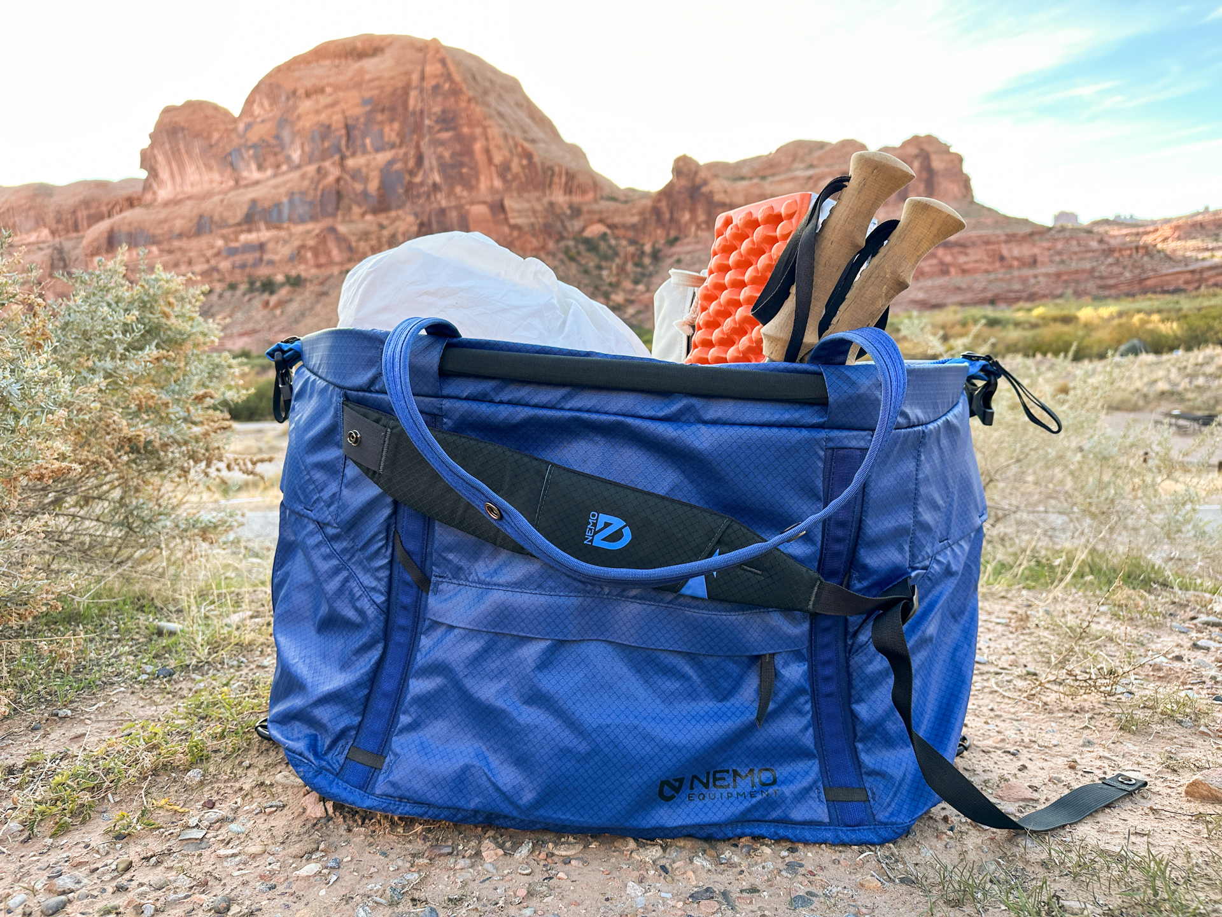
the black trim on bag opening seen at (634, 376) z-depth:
54.1 centimetres
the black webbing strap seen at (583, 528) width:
5.5 centimetres
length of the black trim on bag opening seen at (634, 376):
25.5 centimetres
